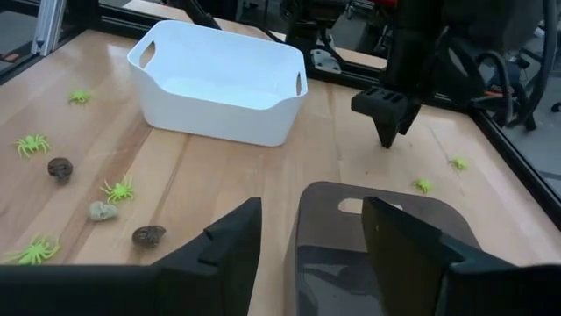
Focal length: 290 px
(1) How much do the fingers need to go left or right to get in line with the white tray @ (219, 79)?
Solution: left by 10.5 centimeters
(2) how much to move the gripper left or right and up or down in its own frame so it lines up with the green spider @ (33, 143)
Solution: left by 26.3 centimeters / down by 3.0 centimeters
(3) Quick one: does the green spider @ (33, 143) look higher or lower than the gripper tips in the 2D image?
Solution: higher
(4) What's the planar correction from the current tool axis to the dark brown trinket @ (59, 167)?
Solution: left by 21.6 centimeters / down by 4.2 centimeters
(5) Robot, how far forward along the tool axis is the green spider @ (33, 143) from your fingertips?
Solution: 17.6 centimeters
